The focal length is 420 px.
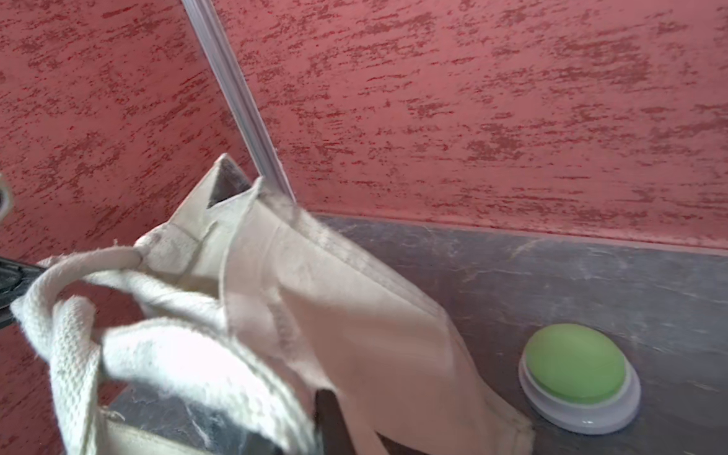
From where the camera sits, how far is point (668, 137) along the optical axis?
1.529 ft

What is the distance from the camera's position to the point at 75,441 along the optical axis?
0.105 metres

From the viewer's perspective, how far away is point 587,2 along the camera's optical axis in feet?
1.379

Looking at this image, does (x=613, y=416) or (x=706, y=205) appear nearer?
(x=613, y=416)

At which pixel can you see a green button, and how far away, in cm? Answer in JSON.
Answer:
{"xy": [577, 367], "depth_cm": 39.5}

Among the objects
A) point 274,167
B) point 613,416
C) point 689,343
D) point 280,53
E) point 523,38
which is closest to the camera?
point 613,416

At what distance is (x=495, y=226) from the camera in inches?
25.31

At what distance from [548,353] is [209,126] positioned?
592mm

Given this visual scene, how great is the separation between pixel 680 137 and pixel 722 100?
0.044m

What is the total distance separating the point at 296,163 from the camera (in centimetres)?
78.8

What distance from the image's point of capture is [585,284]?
502mm

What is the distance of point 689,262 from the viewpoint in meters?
0.489

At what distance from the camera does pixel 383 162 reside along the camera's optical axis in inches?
26.50

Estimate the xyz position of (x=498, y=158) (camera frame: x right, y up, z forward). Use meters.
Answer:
(0.166, 0.087, 0.570)

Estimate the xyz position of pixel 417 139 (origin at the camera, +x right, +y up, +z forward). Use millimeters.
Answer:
(71, 121, 614)

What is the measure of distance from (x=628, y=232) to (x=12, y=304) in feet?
1.993

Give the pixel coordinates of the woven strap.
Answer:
(100, 329)

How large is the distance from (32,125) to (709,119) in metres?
0.757

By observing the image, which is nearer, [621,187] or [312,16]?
[621,187]
